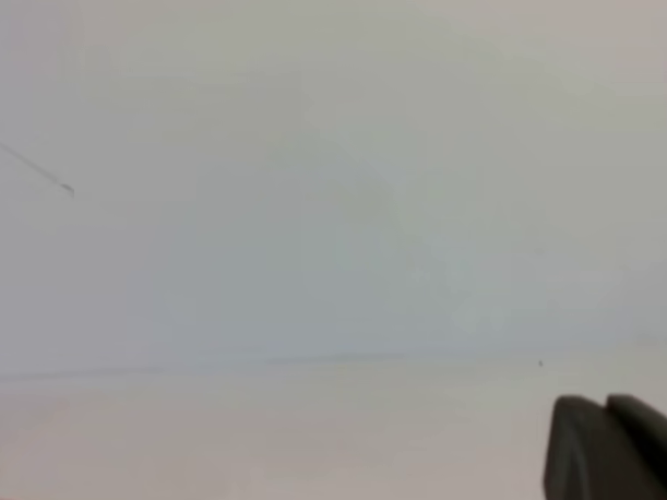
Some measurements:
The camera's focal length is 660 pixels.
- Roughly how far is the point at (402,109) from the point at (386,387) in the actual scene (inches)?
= 10.1
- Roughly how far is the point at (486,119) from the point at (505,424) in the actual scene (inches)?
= 10.5
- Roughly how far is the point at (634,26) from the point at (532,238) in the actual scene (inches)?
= 7.6
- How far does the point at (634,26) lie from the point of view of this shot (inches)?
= 21.8
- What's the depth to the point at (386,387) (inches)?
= 24.9
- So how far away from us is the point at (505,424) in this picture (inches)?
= 23.2
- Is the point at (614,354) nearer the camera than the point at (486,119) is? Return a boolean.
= False
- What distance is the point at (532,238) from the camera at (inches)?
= 24.5
